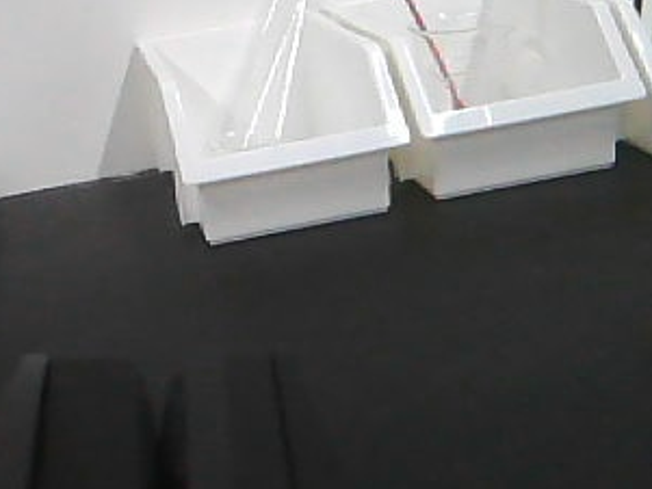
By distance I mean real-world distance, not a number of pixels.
[INFO] distance pixel (377,316) to pixel (157,206): 27.3 cm.
[INFO] pixel (542,386) depth value: 52.8 cm.
[INFO] sensor-to-pixel (377,316) distance: 60.7 cm.
[INFO] pixel (157,206) camera depth: 82.0 cm.
